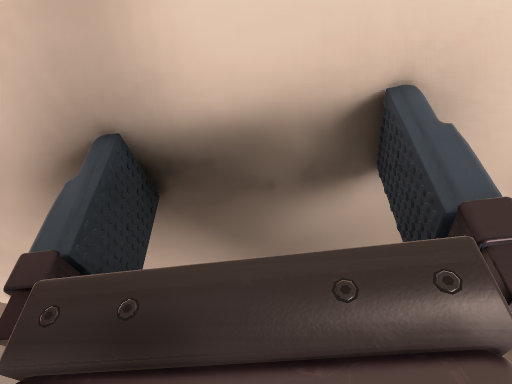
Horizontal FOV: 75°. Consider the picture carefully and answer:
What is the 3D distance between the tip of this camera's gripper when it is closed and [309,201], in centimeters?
4.1

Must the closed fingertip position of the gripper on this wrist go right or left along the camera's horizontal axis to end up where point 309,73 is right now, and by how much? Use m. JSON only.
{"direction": "right", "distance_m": 0.017}

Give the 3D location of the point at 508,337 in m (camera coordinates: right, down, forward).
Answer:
(0.039, 0.023, 0.052)

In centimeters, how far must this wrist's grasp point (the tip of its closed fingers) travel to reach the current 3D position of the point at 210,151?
1.8

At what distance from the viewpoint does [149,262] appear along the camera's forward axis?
0.647ft

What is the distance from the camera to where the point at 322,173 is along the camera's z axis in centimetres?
14.1

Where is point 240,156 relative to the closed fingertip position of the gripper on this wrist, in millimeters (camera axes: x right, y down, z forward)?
(-6, 2, 2)

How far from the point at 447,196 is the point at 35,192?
160 mm

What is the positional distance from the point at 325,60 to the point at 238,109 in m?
0.033

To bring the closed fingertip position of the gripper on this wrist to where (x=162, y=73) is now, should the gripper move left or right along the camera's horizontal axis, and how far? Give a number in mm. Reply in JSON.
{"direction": "left", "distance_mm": 29}

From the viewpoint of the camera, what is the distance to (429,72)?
0.106 m

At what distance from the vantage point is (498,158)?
13.5 centimetres

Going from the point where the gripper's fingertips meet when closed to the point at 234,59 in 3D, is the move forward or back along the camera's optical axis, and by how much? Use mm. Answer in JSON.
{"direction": "back", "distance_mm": 28}

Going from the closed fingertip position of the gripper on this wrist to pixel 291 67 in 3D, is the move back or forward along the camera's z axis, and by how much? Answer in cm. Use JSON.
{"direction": "back", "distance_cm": 2.6}

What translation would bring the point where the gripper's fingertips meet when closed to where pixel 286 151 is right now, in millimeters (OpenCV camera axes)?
(12, 0, 1)

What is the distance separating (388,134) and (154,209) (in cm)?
9.7

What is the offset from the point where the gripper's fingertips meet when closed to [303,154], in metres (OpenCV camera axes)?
(0.019, 0.001, 0.002)

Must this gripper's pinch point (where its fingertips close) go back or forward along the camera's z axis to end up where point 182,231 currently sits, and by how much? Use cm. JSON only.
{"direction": "forward", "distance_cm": 4.2}

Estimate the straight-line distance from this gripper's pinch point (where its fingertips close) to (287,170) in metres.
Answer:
0.018

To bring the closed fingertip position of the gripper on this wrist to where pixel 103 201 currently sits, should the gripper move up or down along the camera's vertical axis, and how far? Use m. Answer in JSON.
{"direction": "down", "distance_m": 0.020}
